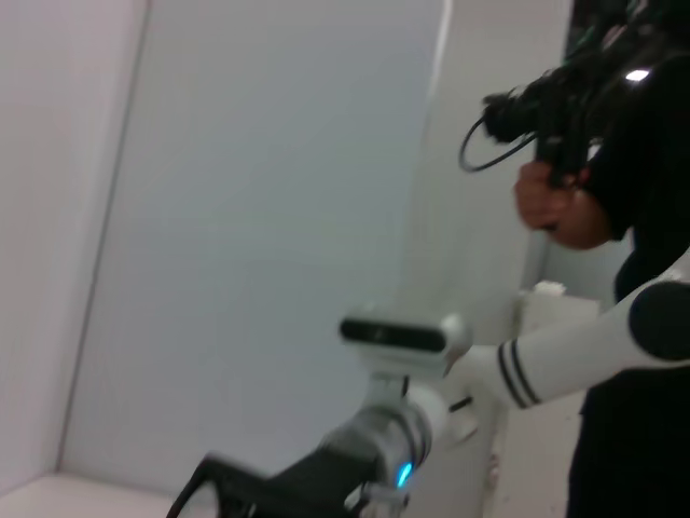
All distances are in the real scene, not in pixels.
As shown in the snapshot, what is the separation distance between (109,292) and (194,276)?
115 mm

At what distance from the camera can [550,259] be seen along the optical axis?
356.7cm

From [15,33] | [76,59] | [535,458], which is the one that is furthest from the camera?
[535,458]

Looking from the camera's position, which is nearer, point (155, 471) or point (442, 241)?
point (155, 471)

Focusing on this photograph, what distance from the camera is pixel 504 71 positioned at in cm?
190.0

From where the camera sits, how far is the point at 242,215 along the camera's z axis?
0.84 m

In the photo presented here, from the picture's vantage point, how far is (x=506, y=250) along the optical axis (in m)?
1.89

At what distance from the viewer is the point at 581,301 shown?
6.019ft

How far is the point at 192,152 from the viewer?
2.774 ft

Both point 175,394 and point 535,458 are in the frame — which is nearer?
point 175,394

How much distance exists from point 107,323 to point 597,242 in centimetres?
69.7

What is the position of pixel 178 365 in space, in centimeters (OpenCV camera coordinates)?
(-20.5, 13.3, 84.9)

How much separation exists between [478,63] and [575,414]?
1.03 m

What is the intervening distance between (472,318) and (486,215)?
0.986 ft

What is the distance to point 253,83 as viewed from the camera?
839mm

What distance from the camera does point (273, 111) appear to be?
83.5 cm

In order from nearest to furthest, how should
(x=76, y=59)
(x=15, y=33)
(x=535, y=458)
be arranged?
(x=15, y=33) → (x=76, y=59) → (x=535, y=458)

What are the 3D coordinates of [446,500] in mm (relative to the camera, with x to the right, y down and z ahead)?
(307, 670, 1862)

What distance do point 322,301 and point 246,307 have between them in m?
0.10

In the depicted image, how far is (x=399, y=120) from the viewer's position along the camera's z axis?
0.82 m

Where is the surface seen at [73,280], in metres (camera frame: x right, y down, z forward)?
(-0.324, 0.022, 0.814)

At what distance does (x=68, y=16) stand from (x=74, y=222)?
0.763ft

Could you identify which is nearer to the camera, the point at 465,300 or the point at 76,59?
the point at 76,59
